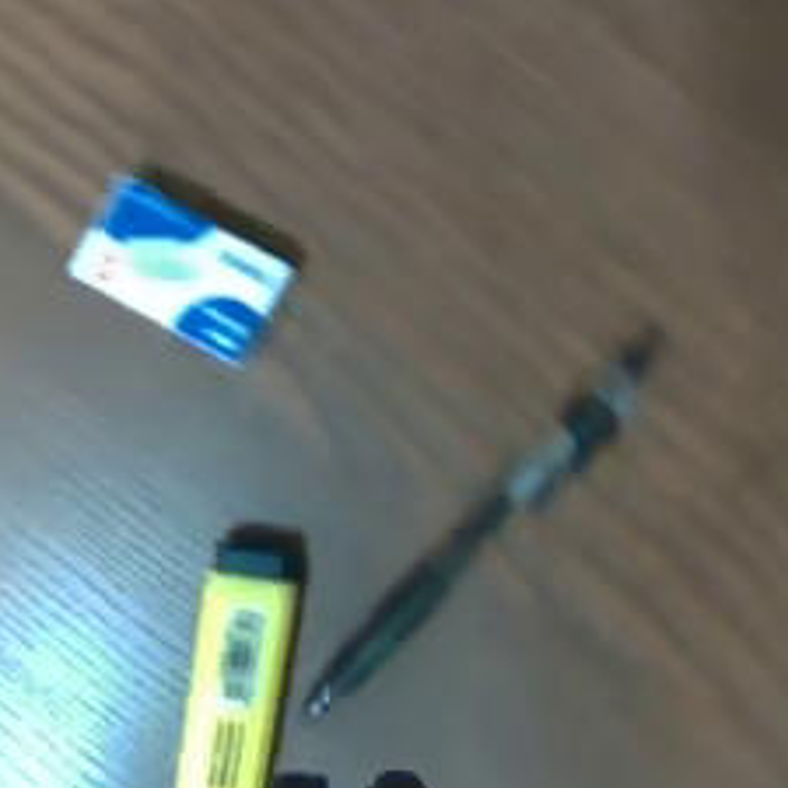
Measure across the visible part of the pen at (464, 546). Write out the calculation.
Physical size ≈ 14.1 cm
Edge pixels: (305, 706), (654, 357)
Apparent size = √((654 − 305)² + (706 − 357)²) = 494 px
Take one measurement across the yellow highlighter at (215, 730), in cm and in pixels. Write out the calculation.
Physical size ≈ 2.6 cm
Edge pixels: (183, 725), (273, 740)
Apparent size = √((273 − 183)² + (740 − 725)²) = 91 px
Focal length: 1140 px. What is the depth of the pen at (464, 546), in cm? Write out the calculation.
Distance = focal length × physical size ÷ apparent size = 1140 × 14.1 ÷ 494 = 32.5 cm
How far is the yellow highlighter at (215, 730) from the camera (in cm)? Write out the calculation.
Distance = focal length × physical size ÷ apparent size = 1140 × 2.6 ÷ 91 = 32.6 cm
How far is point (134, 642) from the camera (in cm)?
33.5
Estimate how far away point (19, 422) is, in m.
0.332
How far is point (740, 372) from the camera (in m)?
0.318
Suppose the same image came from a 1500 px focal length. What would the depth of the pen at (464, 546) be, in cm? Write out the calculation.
Distance = focal length × physical size ÷ apparent size = 1500 × 14.1 ÷ 494 = 42.8 cm
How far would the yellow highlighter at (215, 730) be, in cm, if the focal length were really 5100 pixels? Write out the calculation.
Distance = focal length × physical size ÷ apparent size = 5100 × 2.6 ÷ 91 = 145.7 cm
